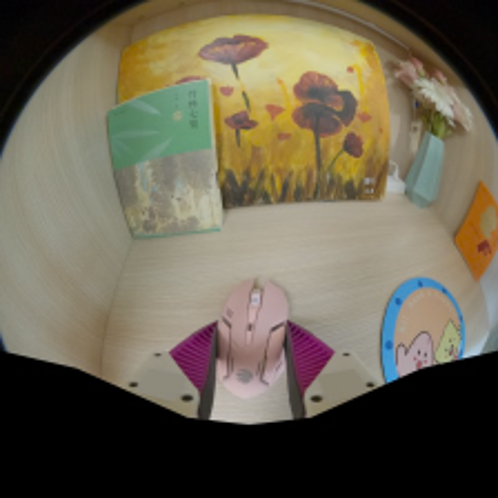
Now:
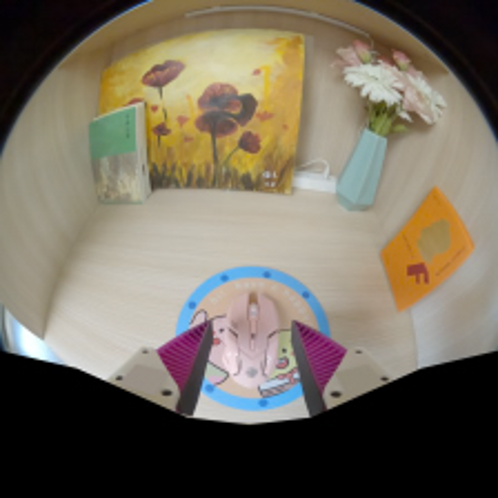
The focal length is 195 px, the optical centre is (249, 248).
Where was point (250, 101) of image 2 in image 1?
[350, 99]
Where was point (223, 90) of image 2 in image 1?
[322, 81]
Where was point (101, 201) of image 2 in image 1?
[136, 235]
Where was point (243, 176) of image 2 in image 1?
[347, 184]
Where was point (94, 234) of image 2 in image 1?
[150, 291]
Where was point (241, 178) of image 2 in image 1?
[344, 187]
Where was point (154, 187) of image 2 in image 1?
[228, 207]
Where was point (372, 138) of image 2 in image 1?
[437, 143]
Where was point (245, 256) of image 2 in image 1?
[398, 272]
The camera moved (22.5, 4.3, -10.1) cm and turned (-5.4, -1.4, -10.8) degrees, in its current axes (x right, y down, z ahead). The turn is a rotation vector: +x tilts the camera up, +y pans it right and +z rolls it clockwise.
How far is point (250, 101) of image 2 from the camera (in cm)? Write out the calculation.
In image 1: (350, 99)
Lens distortion: too large to triangulate
Estimated depth ≈ 29.4 cm
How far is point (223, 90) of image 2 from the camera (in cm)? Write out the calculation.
In image 1: (322, 81)
Lens distortion: too large to triangulate
Estimated depth ≈ 27.8 cm
